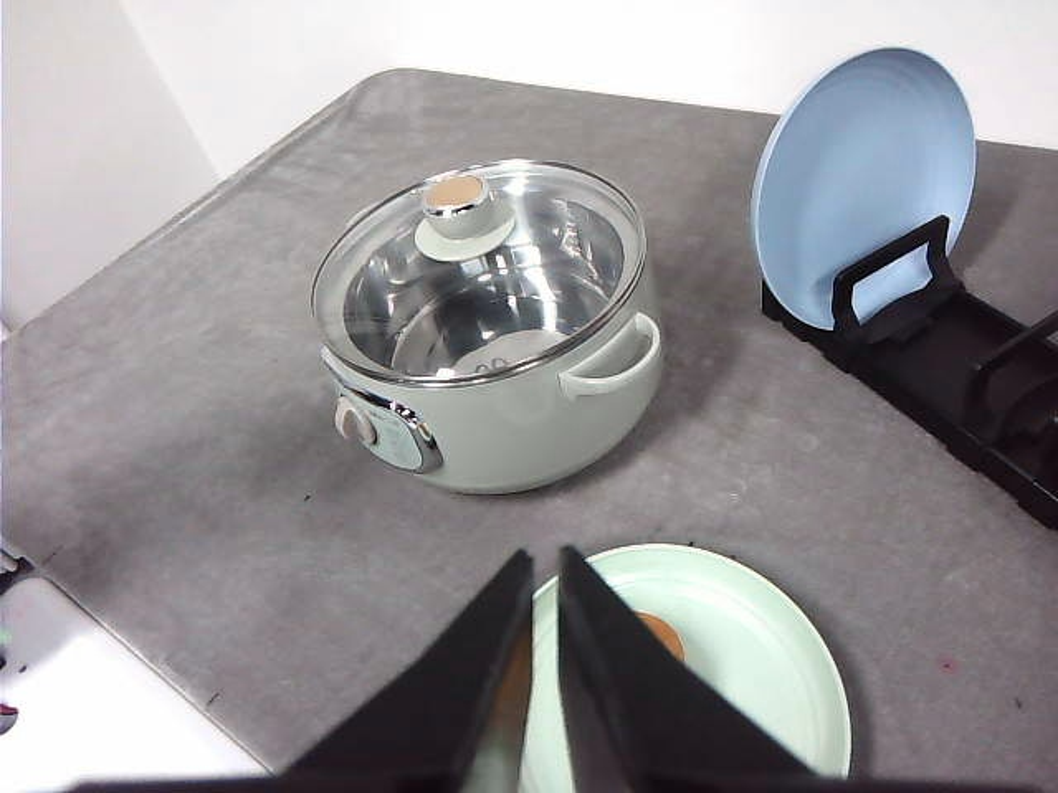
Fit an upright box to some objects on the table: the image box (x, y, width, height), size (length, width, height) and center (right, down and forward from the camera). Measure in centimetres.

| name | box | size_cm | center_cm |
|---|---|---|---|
| white electric pot | [312, 160, 349, 332] | [23.1, 22.2, 18.9] | [-2.9, -5.6, 54.5] |

